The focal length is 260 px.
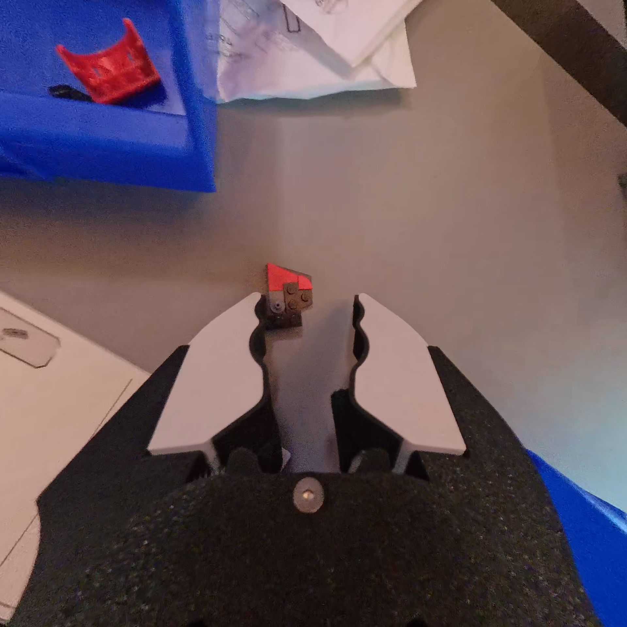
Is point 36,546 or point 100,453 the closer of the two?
point 100,453

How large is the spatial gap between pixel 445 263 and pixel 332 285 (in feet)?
0.24

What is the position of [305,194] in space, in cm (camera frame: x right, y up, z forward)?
(-0.4, 6.8, 15.1)

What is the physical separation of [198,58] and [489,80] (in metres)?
0.19

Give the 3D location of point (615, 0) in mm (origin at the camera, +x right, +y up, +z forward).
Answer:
(215, 223, 188)

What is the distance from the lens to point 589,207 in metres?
0.18

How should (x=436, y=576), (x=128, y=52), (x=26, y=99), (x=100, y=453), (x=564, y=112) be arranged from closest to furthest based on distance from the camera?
(x=436, y=576) → (x=100, y=453) → (x=26, y=99) → (x=128, y=52) → (x=564, y=112)

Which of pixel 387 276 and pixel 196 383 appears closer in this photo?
pixel 196 383

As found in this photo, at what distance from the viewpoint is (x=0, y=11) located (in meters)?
0.12

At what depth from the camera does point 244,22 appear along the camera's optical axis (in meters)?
0.14

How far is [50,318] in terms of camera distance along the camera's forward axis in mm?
129

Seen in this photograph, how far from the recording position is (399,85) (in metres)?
0.15

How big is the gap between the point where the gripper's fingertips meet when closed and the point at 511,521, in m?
0.11

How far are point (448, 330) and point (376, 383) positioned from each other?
112 millimetres

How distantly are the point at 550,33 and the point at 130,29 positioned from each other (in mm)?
257

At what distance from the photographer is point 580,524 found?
0.302 ft

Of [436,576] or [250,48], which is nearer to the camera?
[436,576]

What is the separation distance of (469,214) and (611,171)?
120mm

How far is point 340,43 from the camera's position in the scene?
0.451 ft

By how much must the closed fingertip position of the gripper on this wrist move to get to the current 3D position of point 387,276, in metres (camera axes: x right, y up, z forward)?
(0.046, 0.013, 0.016)

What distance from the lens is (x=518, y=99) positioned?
17.5 cm

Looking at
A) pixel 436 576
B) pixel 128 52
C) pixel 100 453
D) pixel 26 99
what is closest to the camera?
pixel 436 576

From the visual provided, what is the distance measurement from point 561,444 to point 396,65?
26.5 cm

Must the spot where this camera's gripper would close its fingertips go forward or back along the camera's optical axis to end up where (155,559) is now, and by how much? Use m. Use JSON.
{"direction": "back", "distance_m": 0.102}

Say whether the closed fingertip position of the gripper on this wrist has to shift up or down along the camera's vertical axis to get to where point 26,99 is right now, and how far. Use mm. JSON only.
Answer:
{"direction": "up", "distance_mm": 57}

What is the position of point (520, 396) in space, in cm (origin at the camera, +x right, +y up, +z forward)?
(13.8, -5.6, 17.6)

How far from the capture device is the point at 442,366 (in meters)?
0.08
